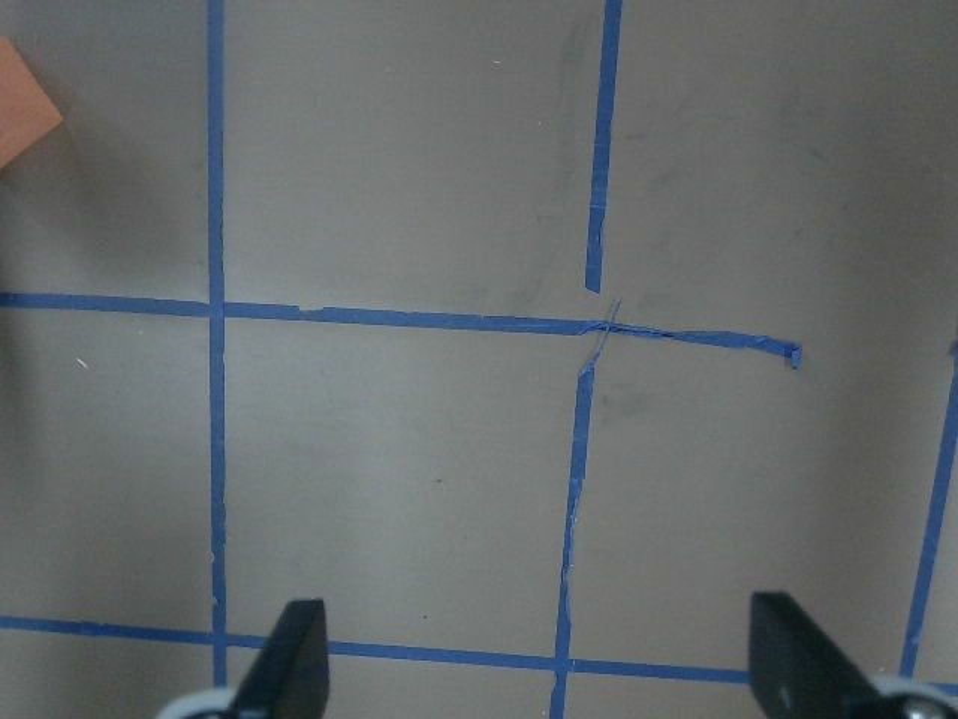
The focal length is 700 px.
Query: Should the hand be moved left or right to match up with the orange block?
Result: My answer: left.
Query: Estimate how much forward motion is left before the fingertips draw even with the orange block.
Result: Approx. 0.27 metres.
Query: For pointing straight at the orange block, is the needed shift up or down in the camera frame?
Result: Needs to go up.
